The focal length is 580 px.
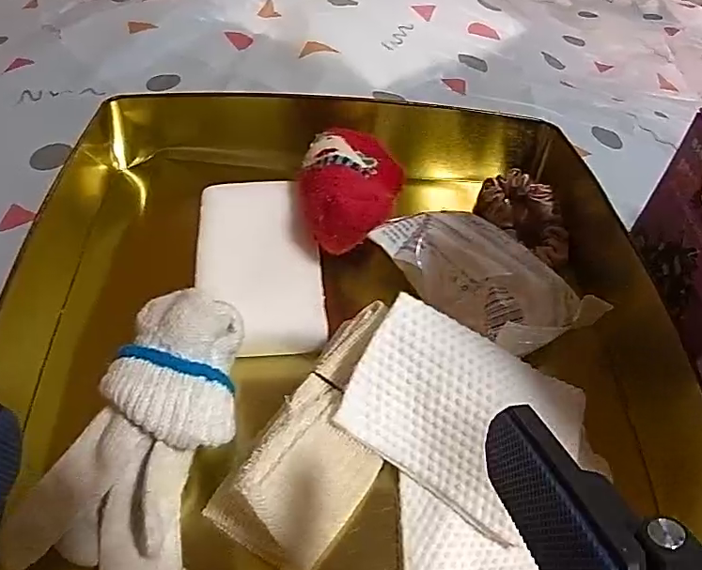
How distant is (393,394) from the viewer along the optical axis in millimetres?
210

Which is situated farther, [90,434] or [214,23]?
[214,23]

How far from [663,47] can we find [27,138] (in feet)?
2.443

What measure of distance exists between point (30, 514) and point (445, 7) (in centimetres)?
58.4

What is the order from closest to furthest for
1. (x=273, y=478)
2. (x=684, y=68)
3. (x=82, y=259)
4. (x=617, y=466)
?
(x=273, y=478) → (x=617, y=466) → (x=82, y=259) → (x=684, y=68)

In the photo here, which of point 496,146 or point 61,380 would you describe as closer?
point 61,380

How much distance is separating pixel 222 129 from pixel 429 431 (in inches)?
8.51

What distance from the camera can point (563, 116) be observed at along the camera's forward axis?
1.526 ft

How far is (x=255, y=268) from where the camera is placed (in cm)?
25.7

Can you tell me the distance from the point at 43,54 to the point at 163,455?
0.399 meters

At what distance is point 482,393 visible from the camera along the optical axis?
0.209 metres

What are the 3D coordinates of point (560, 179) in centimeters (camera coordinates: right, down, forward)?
(12.9, -6.1, 33.1)

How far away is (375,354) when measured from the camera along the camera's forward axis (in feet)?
0.687

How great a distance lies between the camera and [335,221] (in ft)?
0.818

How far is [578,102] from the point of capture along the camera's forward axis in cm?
49.4

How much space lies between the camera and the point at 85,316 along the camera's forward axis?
0.253 metres

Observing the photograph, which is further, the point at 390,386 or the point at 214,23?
the point at 214,23

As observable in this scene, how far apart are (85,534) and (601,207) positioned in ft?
0.932

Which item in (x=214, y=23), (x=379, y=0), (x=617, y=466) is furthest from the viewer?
(x=379, y=0)

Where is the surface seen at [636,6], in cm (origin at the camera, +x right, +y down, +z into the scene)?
(45.3, -40.3, 72.6)

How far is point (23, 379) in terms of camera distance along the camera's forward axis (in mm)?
205

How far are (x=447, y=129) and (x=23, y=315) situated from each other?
0.257 m

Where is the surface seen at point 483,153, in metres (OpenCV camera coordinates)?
(0.085, -0.081, 0.351)
